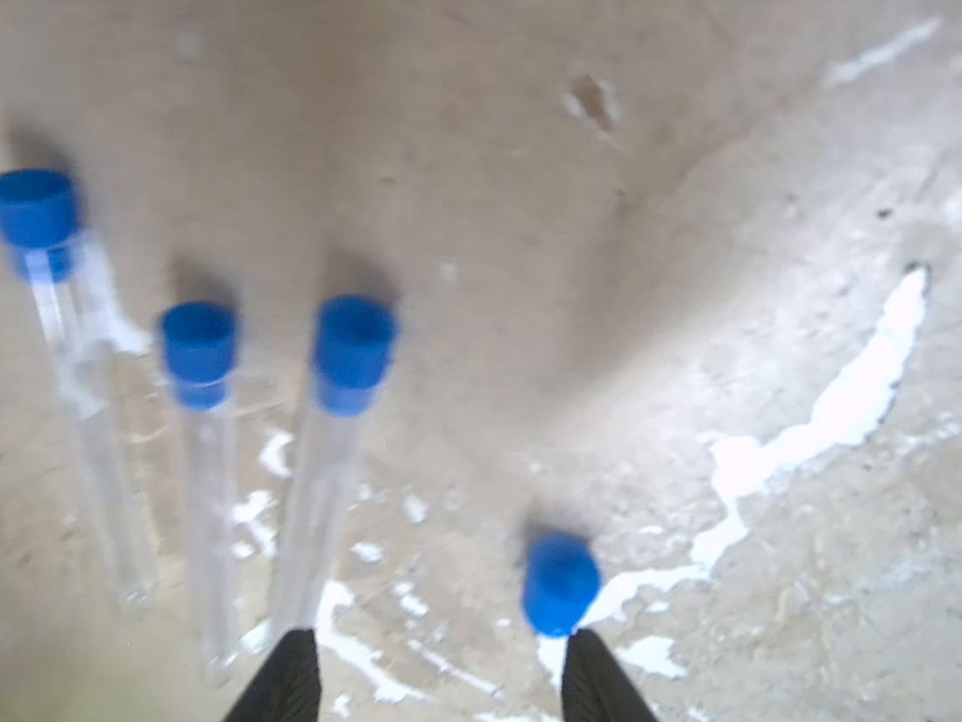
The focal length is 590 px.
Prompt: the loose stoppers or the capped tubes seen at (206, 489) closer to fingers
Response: loose stoppers

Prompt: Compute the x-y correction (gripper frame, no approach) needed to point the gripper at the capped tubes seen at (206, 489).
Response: 7.0 cm to the left; 3.0 cm down

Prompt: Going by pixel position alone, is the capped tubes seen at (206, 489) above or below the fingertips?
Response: above

